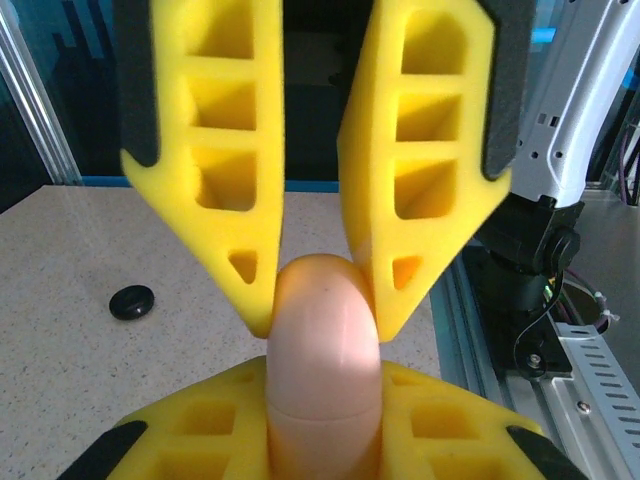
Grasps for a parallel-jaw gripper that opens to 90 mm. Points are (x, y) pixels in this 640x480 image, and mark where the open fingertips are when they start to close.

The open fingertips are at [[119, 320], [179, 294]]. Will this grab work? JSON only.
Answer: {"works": false, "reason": "finger_hits_object"}

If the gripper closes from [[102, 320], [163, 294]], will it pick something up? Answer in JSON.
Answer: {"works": true}

